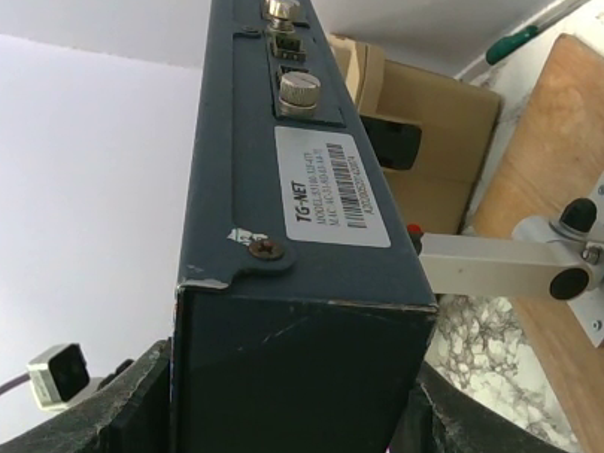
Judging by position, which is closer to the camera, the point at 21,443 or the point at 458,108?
the point at 21,443

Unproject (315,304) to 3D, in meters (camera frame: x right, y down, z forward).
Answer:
(0.002, 0.013, 0.093)

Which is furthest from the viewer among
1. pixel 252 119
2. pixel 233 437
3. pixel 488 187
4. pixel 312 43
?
pixel 488 187

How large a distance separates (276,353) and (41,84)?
0.976 metres

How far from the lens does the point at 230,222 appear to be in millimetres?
105

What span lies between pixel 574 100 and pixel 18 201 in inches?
31.65

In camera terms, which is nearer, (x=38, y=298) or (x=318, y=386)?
(x=318, y=386)

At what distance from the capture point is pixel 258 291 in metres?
0.092

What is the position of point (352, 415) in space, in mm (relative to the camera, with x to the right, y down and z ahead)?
(10, 35, 107)

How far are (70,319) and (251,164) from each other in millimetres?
902

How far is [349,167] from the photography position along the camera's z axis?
0.136 m

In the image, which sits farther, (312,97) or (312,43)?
(312,43)

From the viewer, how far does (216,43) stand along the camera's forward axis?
0.186 m

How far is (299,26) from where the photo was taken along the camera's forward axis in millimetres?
220

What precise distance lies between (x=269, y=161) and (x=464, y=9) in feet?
2.019

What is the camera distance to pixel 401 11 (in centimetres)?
69.2

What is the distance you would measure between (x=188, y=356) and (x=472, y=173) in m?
0.651

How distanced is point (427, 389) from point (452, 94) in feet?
1.987

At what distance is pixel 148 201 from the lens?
96.9cm

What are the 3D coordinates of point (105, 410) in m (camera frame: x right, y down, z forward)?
(-0.033, 0.031, 0.097)

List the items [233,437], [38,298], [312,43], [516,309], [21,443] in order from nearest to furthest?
[21,443] → [233,437] → [312,43] → [516,309] → [38,298]

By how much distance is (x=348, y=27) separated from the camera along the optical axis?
0.745 m

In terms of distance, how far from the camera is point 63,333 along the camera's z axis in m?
0.934
